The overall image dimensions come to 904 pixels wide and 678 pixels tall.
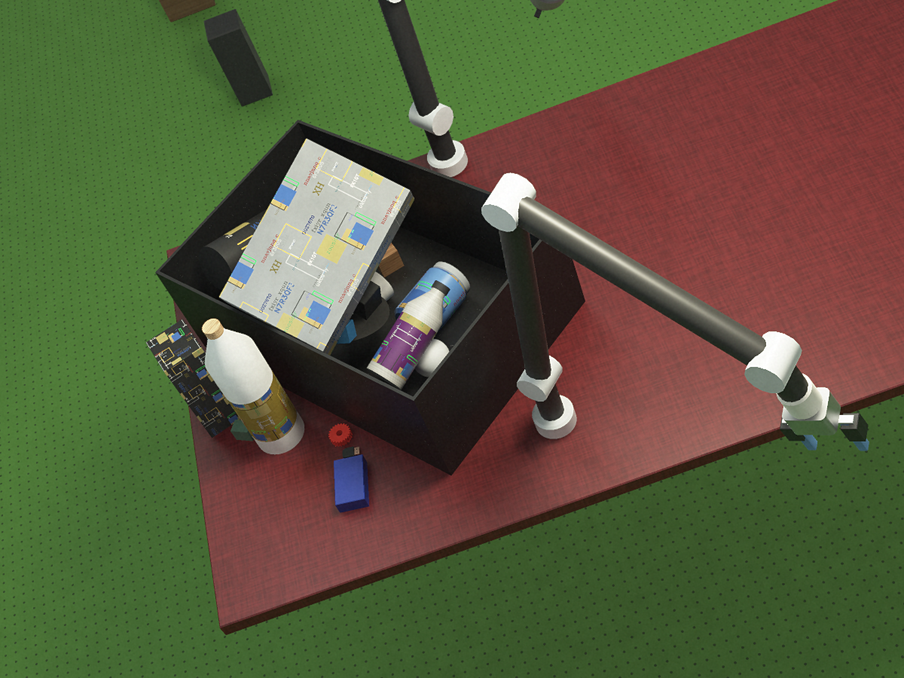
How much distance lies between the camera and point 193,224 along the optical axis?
4170 millimetres

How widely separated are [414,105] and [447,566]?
1.14 m

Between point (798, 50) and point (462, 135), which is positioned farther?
point (462, 135)

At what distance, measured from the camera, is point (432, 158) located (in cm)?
271.6

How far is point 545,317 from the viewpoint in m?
2.36

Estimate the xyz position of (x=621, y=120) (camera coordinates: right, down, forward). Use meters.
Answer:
(0.324, -0.420, 2.693)

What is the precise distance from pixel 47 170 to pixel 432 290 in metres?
2.53

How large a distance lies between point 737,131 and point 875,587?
103.0 cm

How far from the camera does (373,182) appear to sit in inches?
91.09

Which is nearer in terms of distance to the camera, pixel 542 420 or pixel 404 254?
pixel 542 420

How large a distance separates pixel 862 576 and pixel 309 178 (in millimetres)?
1483

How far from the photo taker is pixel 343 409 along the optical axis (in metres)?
2.39

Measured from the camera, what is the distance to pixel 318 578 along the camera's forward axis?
2253mm

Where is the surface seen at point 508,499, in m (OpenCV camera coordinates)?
(0.091, 0.256, 2.248)

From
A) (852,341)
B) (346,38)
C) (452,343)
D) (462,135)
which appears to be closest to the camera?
(852,341)

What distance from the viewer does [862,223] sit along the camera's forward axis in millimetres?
2392

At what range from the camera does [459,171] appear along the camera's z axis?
2.71 metres

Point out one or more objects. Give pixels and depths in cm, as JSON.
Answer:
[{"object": "block", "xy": [351, 484], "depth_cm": 231.4}, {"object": "box", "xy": [317, 246], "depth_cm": 230.7}]
